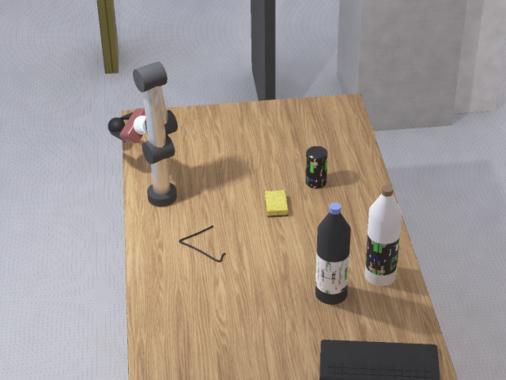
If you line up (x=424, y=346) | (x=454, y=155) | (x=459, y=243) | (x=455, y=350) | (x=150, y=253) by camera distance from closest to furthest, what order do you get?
1. (x=424, y=346)
2. (x=150, y=253)
3. (x=455, y=350)
4. (x=459, y=243)
5. (x=454, y=155)

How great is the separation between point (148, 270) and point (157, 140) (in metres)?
0.385

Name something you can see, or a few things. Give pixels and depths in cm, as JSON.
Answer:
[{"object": "bottle", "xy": [333, 257], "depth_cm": 287.6}]

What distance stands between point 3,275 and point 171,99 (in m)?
1.301

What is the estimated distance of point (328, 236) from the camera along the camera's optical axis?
111.83 inches

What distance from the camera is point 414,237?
13.808 ft

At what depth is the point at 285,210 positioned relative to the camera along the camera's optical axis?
10.717 feet

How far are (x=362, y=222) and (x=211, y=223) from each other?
0.451 m

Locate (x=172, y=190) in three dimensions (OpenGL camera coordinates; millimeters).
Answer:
(-245, -1, -3332)

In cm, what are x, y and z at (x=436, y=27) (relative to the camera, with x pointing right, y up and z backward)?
(75.4, 66.6, -447.2)

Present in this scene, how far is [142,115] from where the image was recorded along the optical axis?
3346 millimetres

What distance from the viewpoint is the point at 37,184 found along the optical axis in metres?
4.502

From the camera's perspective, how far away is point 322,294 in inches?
117.08

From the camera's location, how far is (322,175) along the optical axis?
11.003 ft

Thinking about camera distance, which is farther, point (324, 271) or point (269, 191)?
point (269, 191)

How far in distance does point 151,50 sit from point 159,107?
2246 mm

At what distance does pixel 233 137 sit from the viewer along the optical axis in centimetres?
360.7

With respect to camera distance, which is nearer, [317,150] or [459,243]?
[317,150]
